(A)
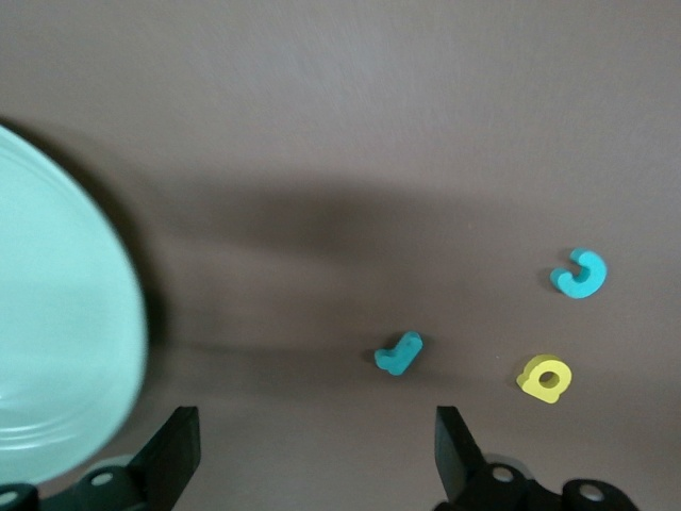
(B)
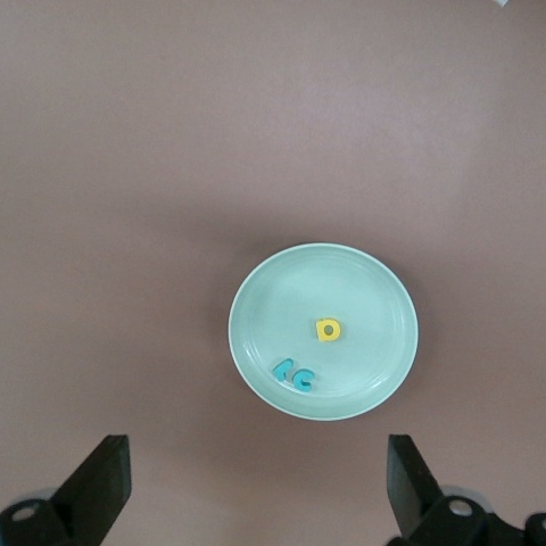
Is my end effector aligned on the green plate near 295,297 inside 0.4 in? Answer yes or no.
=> no
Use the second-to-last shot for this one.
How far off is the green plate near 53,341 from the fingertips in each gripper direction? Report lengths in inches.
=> 5.4 left / 0.7 up / 1.8 forward
